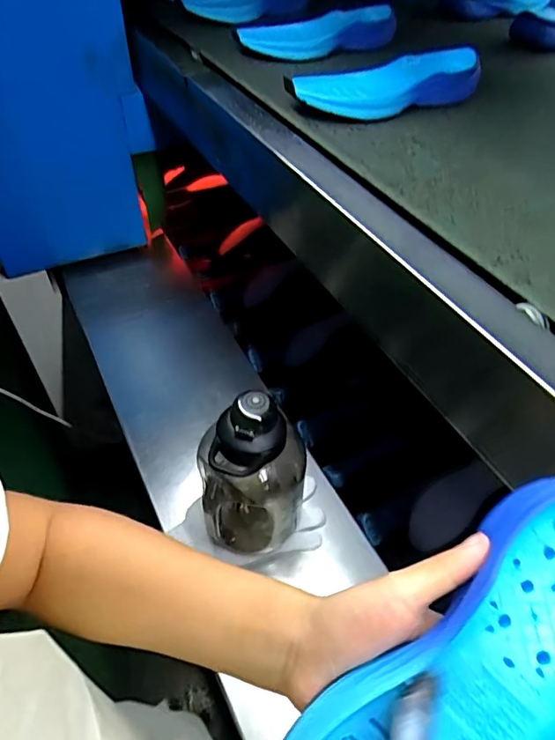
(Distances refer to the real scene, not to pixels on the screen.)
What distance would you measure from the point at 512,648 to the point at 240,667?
0.136m

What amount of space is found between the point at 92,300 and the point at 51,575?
0.773 meters

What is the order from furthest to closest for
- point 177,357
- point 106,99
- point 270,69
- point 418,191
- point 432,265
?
point 177,357, point 270,69, point 106,99, point 418,191, point 432,265

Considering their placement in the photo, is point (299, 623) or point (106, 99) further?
point (106, 99)

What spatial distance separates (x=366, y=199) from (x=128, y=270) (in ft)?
2.329

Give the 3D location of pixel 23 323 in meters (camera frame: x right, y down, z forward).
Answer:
(-0.546, -0.099, 1.109)

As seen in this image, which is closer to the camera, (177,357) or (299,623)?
(299,623)

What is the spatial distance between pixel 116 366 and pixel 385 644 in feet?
2.614

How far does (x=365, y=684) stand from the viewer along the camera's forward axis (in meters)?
0.237

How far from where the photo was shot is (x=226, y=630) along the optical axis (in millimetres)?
270

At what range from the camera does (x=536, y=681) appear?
24.3 centimetres

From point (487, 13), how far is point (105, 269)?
2.943 ft

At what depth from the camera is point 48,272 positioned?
1054mm

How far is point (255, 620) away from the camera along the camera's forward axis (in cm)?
26.7

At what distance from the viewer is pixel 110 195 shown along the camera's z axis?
94.8 cm

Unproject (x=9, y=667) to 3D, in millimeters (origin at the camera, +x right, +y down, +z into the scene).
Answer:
(-117, 130, 226)

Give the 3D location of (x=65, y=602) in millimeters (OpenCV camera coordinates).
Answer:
(-128, 140, 311)

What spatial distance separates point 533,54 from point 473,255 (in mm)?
636

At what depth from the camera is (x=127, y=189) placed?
969mm

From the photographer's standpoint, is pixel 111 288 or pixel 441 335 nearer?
pixel 441 335

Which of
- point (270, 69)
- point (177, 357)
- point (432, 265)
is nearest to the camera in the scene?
point (432, 265)

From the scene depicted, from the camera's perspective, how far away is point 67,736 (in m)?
0.245

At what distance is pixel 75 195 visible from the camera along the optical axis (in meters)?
0.918
